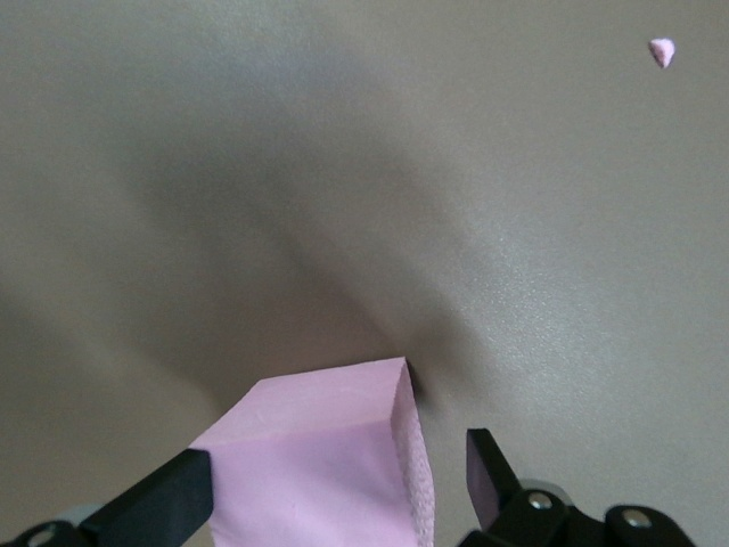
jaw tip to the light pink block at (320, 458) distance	4 cm
